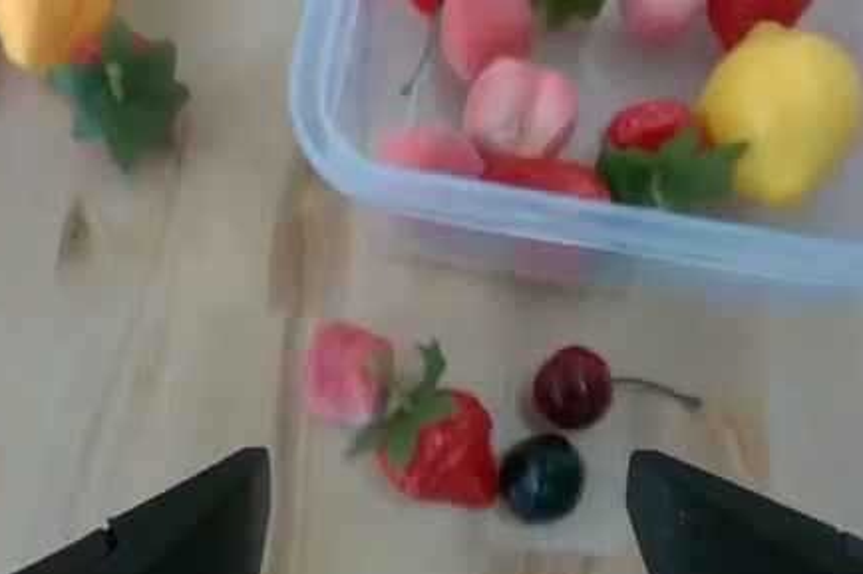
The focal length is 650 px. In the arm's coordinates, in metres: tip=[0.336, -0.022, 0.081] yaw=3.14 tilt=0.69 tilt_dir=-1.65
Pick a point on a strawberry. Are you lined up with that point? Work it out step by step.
Strawberry: pixel (440, 447)
Where the gripper would land if lowered straight down: (413, 522)
Offset right in the picture ≈ 0.005 m
Offset up in the picture ≈ 0.016 m
Picture right, in the arm's axes = (cos(yaw), sin(yaw)) = (cos(3.14), sin(3.14)) = (-1.000, 0.002)
Picture up, in the arm's axes = (-sin(yaw), cos(yaw)) = (-0.002, -1.000)
Move = offset right · picture right + offset up · picture up = 0.005 · (-1.000, 0.002) + 0.016 · (-0.002, -1.000) = (-0.005, -0.016) m
New position = tip + move = (0.336, -0.022) + (-0.005, -0.016) = (0.331, -0.038) m
Length of the move = √((-0.005)² + (-0.016)²) = 0.017 m
Lined up (within 0.02 m)? 0.017 < 0.02, so yes
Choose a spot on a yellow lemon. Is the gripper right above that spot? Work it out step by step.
Yellow lemon: pixel (782, 110)
Where the gripper would land if lowered straight down: (413, 522)
Offset right in the picture ≈ 0.100 m
Offset up in the picture ≈ 0.107 m
Picture right, in the arm's axes = (cos(yaw), sin(yaw)) = (cos(3.14), sin(3.14)) = (-1.000, 0.002)
Picture up, in the arm's axes = (-sin(yaw), cos(yaw)) = (-0.002, -1.000)
Move = offset right · picture right + offset up · picture up = 0.100 · (-1.000, 0.002) + 0.107 · (-0.002, -1.000) = (-0.100, -0.107) m
New position = tip + move = (0.336, -0.022) + (-0.100, -0.107) = (0.236, -0.129) m
Length of the move = √((-0.100)² + (-0.107)²) = 0.146 m
Lined up (within 0.02 m)? 0.146 ≥ 0.02, so no
